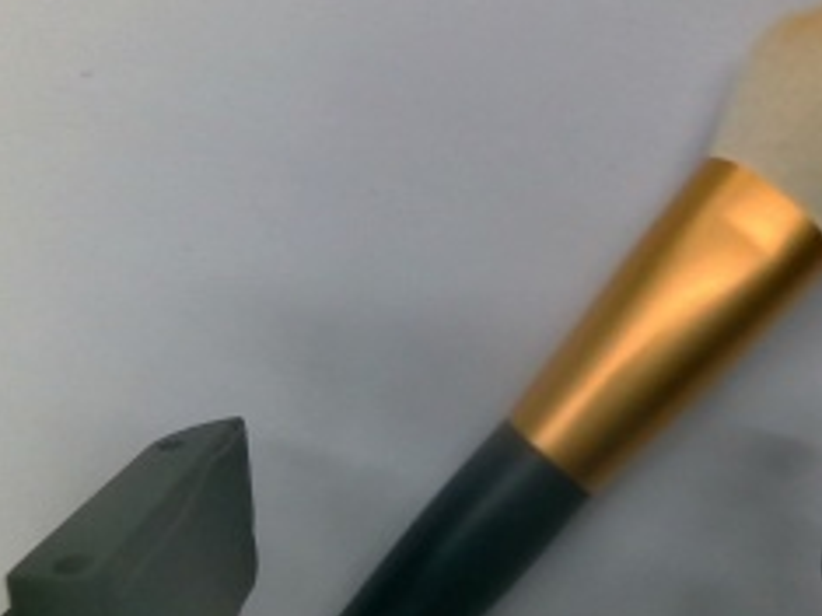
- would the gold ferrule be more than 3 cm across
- nope
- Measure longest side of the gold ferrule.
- approx. 4.5 cm
